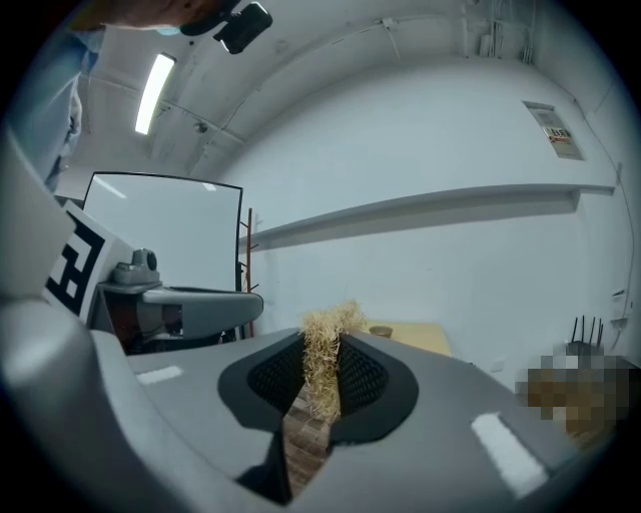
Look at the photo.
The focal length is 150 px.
Question: Give the pixel coordinates of the table. (Use not visible if it's out of view.)
Answer: (426, 338)

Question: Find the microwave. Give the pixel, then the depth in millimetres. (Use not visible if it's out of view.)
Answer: not visible

Question: For this image, determine the depth of the point at (356, 202).
Answer: Roughly 904 millimeters from the viewpoint.

Question: What's the depth of the point at (389, 308) in this frame?
Answer: Approximately 880 millimeters.

